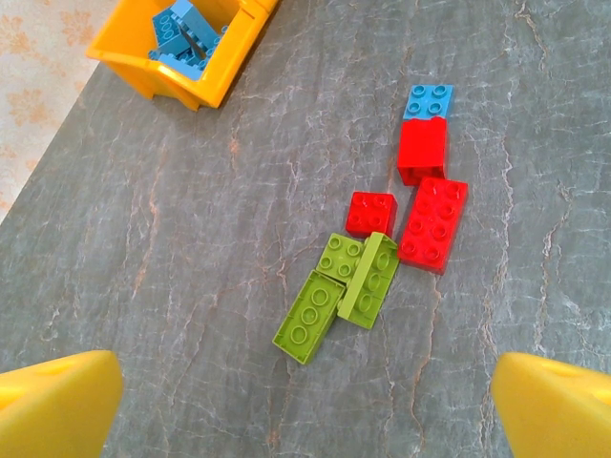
Would swinging the camera right bring the small red lego at pixel column 433, row 219 closer to the middle of the image? -> yes
Measuring the lime brick at pixel column 368, row 288's sideways offset from the gripper along the camera's right-to-left axis, is it positive or negative? -> negative
On a round trip from its current spot to the small red lego at pixel column 433, row 219 and back, does the gripper's outbound leg head left in the camera view? -> no
